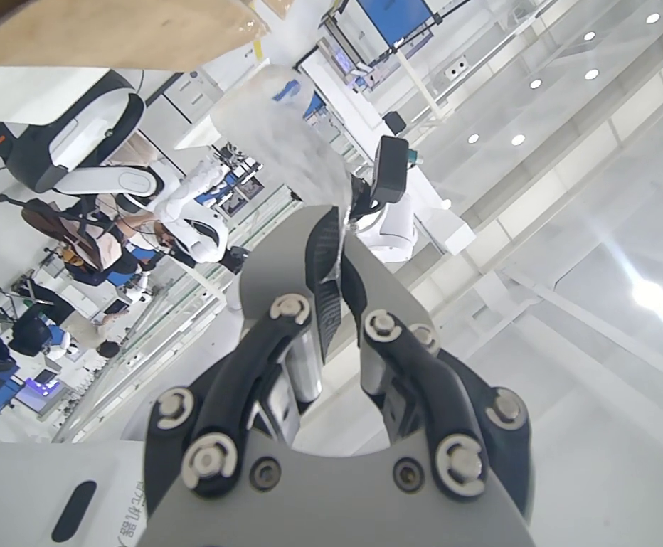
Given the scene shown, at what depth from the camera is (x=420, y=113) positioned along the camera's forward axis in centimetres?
665.6

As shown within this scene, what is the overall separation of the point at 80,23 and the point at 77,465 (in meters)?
0.463

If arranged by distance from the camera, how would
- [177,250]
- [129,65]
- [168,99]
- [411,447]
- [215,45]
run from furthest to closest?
[168,99], [177,250], [215,45], [129,65], [411,447]

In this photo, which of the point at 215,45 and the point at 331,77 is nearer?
the point at 215,45

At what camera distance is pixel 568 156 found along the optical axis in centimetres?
556.3

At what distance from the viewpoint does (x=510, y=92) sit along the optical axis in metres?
6.344

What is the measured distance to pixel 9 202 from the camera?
2252 millimetres

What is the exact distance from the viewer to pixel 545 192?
589.0cm

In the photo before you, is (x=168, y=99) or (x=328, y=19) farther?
(x=328, y=19)

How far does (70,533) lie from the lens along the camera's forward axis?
1.108 feet

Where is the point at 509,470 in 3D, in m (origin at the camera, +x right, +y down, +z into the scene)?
(0.033, 0.037, 0.065)

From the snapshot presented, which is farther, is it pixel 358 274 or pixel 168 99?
pixel 168 99

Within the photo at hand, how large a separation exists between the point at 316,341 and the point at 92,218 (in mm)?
2858

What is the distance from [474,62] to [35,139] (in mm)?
6935

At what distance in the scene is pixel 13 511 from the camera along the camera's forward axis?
338 millimetres

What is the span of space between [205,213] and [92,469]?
1.735 m

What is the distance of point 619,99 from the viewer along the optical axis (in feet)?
16.921

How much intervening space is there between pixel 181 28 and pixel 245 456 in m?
0.303

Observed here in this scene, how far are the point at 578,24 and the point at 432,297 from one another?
5.854m

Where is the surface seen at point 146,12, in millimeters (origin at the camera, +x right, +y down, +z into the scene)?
(-115, -159, 187)

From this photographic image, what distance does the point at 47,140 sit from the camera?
1.536m

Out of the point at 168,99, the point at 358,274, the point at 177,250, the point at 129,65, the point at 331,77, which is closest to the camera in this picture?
the point at 358,274

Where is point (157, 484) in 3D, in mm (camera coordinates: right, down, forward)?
(-33, 40, 67)
